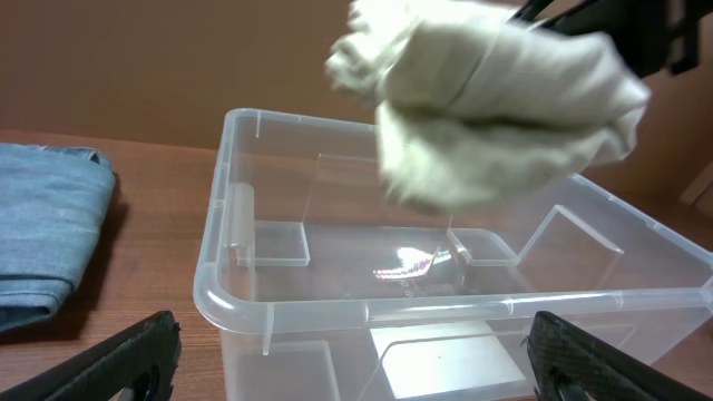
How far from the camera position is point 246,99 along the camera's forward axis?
1.789 ft

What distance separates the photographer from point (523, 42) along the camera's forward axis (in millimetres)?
170

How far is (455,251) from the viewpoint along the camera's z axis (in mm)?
465

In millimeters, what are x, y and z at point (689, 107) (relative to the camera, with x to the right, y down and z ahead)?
(680, -193, 731)

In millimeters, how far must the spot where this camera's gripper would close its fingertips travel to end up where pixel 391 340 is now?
98

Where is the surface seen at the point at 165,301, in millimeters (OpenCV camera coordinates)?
(-163, 85, 307)

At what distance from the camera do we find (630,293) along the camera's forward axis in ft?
0.703

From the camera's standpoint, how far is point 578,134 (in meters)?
0.203

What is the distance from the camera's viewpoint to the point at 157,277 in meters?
0.326

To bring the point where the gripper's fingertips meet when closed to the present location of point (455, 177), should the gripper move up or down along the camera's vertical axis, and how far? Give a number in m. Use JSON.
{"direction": "up", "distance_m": 0.046}

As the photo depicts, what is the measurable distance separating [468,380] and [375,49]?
23.5 centimetres

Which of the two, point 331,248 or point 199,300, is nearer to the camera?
point 199,300

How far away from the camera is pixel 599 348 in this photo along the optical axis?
71mm

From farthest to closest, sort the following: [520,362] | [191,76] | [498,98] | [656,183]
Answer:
1. [656,183]
2. [191,76]
3. [520,362]
4. [498,98]

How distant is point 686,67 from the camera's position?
22.6 cm

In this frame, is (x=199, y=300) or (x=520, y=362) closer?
(x=199, y=300)

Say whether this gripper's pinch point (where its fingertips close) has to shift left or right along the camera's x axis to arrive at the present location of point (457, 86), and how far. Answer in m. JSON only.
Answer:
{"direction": "right", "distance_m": 0.051}

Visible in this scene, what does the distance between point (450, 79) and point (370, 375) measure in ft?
0.543

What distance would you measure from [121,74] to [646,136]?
3.183 feet

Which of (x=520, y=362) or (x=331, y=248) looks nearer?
(x=520, y=362)

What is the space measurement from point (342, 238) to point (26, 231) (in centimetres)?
29.2

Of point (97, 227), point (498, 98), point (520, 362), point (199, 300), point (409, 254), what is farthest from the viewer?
point (409, 254)

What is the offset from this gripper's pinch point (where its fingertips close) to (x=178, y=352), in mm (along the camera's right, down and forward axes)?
(-47, 7, 2)

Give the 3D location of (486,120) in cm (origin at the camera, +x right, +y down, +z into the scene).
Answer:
(7.0, -4.4, 19.5)

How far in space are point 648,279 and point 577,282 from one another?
0.231 feet

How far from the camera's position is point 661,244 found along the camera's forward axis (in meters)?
0.319

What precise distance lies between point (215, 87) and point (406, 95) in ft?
1.389
